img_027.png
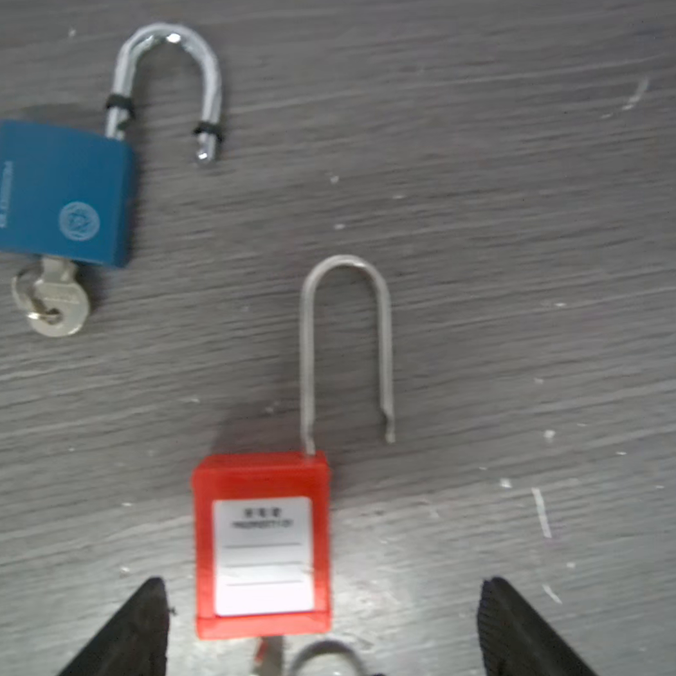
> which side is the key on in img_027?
left
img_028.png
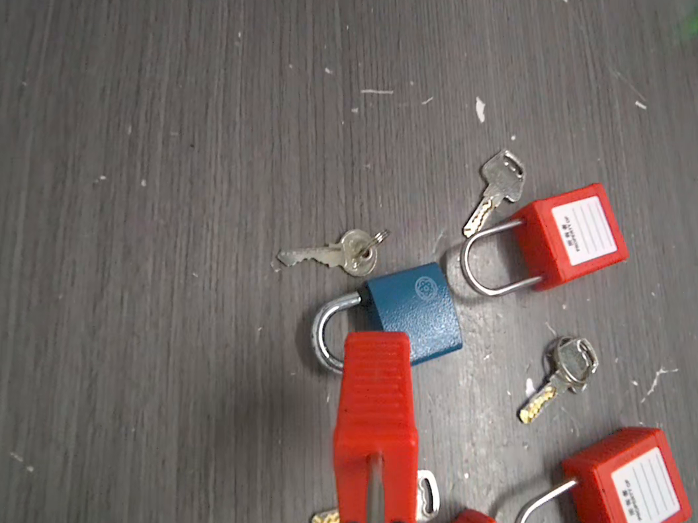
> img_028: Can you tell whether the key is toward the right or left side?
right
